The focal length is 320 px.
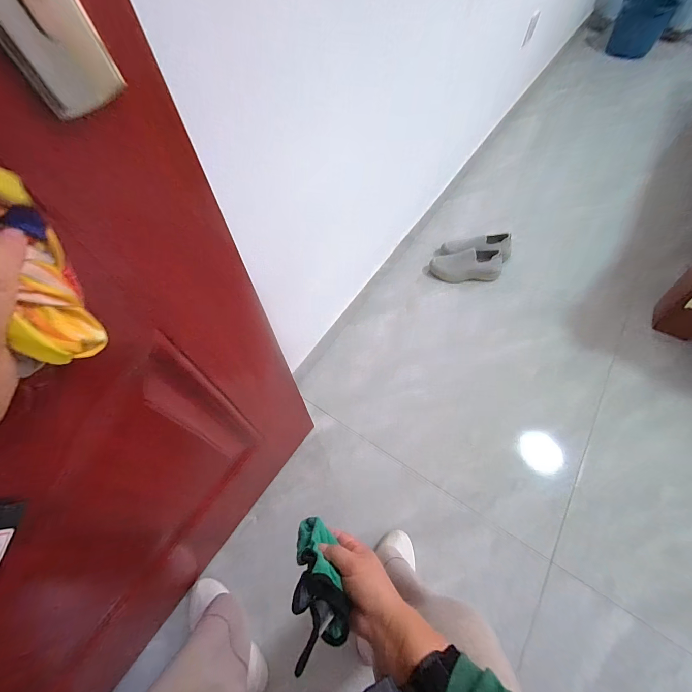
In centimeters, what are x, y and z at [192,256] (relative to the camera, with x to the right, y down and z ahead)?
(-15.3, -8.9, 32.2)

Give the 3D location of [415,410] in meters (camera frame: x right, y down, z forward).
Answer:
(0.205, 0.190, 0.952)

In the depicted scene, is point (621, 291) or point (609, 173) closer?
point (621, 291)

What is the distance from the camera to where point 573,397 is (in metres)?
0.94

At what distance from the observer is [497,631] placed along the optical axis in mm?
688

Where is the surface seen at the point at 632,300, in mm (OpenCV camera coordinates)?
(913, -146, 1031)

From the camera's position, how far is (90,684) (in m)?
0.63

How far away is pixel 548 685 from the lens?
643mm

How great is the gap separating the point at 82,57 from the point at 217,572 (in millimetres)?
914

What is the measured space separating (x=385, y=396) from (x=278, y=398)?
416 mm

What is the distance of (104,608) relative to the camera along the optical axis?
64.1 centimetres

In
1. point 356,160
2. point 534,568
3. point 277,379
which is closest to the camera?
point 277,379

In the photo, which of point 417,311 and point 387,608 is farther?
point 417,311

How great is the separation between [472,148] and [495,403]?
1055 mm

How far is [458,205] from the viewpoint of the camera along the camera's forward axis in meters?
1.39

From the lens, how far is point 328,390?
97.3 cm

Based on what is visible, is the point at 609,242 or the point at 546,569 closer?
the point at 546,569

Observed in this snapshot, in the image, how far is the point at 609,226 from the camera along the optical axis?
1229 millimetres

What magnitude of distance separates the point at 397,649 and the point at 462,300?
0.99 m

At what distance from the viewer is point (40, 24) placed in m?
0.17

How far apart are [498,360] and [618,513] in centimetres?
46.9

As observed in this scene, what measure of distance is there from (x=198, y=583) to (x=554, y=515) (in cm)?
85.5

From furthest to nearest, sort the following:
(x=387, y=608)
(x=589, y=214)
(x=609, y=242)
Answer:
(x=589, y=214)
(x=609, y=242)
(x=387, y=608)
